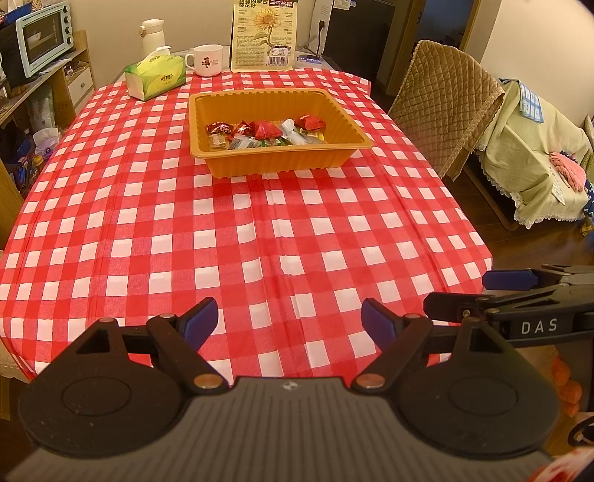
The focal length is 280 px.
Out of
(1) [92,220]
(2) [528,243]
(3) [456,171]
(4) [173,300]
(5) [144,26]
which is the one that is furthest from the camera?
(2) [528,243]

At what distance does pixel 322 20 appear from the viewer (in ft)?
3.143

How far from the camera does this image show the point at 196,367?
6.4cm

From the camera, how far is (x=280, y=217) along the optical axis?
374 mm

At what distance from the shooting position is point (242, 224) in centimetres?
36.0

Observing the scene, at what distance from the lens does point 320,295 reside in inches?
12.12

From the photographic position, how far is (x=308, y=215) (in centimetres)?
38.4

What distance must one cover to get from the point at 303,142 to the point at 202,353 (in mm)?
361

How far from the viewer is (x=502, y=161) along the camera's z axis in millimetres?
1504

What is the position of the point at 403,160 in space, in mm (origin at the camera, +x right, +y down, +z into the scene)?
(228, -150, 510)

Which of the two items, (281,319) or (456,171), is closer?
(281,319)

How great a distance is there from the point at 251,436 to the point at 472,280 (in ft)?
1.363

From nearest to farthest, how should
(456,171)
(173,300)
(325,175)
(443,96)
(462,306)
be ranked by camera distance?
(462,306)
(173,300)
(325,175)
(443,96)
(456,171)

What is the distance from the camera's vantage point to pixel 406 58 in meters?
2.396

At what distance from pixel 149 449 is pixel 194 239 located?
1.045 feet

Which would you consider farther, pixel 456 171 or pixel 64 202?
pixel 456 171

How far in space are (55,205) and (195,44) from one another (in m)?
1.227

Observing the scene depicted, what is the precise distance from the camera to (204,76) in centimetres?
66.0

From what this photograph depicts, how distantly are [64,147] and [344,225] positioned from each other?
1.979ft

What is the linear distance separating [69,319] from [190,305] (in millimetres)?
161

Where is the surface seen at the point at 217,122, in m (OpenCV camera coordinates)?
(-0.138, -0.215, 0.486)

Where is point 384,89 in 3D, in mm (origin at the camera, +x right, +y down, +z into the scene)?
(1064, -1646, 2689)

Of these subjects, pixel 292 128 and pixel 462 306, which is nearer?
pixel 462 306
